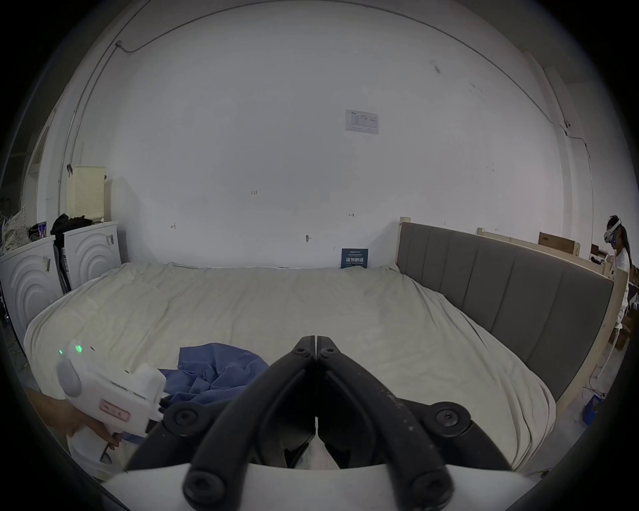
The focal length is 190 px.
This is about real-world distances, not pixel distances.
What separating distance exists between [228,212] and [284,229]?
15.37 inches

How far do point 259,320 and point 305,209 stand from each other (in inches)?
30.15

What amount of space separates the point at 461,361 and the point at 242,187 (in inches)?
52.04

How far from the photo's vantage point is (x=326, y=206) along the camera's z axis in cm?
114.6

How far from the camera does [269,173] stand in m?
1.072

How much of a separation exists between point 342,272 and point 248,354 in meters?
0.774

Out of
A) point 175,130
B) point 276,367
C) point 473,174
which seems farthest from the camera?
point 473,174

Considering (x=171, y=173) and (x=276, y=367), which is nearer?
(x=276, y=367)

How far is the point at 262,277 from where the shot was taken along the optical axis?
0.957 m

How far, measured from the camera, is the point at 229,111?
0.935 meters

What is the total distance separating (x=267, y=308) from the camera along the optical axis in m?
0.634

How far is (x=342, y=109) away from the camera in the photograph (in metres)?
0.995

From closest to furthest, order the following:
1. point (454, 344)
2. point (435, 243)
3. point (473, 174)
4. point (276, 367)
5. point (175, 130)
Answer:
point (276, 367)
point (454, 344)
point (435, 243)
point (175, 130)
point (473, 174)

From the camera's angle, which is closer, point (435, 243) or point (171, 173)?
point (435, 243)

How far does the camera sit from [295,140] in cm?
103.2

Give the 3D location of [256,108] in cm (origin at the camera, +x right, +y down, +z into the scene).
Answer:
(-41.5, -96.8, 95.3)

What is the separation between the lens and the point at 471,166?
3.674 ft

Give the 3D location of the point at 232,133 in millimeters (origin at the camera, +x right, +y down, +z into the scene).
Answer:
(-571, -804, 982)

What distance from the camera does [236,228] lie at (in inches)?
44.62

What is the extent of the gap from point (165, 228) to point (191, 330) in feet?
3.509

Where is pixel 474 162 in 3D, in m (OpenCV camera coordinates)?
(1.304, -0.789, 1.110)

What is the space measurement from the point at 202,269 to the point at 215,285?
12.79 inches
